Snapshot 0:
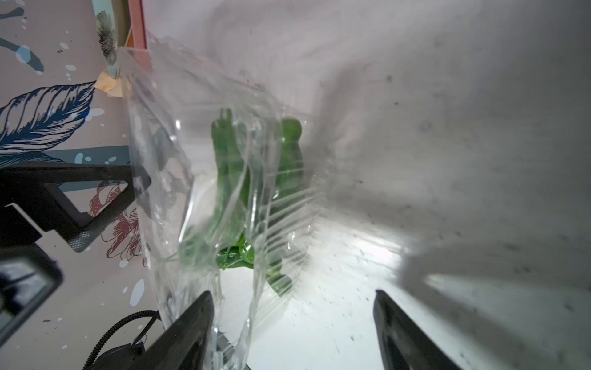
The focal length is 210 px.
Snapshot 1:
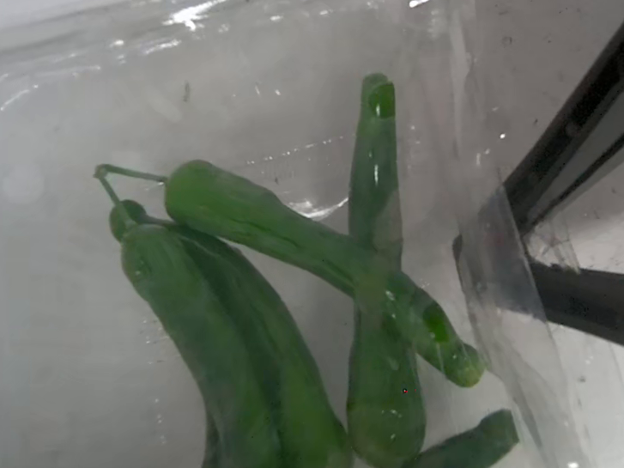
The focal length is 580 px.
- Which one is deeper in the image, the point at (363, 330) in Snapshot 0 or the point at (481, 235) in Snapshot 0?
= point at (363, 330) in Snapshot 0
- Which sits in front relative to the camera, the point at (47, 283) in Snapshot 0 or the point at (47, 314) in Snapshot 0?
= point at (47, 283) in Snapshot 0
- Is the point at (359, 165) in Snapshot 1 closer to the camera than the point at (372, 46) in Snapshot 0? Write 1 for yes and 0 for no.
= 0
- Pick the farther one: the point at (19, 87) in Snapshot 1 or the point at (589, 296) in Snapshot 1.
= point at (19, 87) in Snapshot 1
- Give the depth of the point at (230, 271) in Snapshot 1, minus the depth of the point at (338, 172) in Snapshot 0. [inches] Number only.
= 1.9
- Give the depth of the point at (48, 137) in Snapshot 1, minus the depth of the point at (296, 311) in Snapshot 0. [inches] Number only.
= 3.1
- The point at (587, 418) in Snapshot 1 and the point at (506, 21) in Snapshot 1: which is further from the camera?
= point at (506, 21) in Snapshot 1
